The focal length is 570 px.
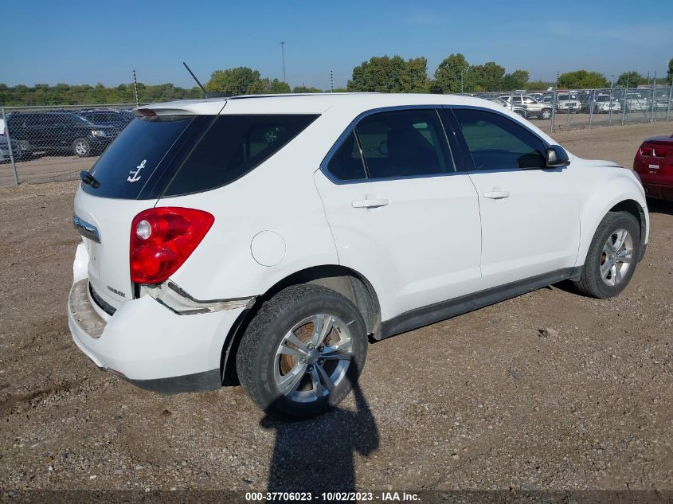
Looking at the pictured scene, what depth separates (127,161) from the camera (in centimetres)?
324

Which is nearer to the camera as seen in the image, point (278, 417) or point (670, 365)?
point (278, 417)

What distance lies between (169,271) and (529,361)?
2540mm

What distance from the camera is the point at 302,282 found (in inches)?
130

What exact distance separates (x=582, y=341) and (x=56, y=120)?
17.3 metres

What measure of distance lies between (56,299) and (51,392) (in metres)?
1.90

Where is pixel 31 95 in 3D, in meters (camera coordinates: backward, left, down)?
(-26.31, 14.04, -7.22)

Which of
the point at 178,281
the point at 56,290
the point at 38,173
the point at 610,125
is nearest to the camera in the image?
the point at 178,281

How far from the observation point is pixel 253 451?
10.1 ft

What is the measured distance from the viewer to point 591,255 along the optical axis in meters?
4.73

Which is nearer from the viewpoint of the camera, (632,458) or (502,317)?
(632,458)

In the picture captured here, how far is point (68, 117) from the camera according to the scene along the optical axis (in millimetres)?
17516

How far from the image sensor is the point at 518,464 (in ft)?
9.55

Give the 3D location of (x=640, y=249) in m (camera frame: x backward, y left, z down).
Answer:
(-5.17, -2.75, -0.02)

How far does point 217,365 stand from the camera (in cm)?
301

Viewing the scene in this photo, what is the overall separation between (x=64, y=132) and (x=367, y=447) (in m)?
17.4

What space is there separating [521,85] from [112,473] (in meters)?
64.9

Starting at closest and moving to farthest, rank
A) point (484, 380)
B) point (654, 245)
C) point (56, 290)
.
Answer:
point (484, 380) → point (56, 290) → point (654, 245)

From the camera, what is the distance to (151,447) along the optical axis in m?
3.12

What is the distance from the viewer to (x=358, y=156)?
11.3 ft

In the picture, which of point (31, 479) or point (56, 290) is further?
point (56, 290)

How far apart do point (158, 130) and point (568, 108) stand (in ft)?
89.7

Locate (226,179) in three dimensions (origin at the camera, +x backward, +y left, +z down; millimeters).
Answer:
(-3006, 578, -381)
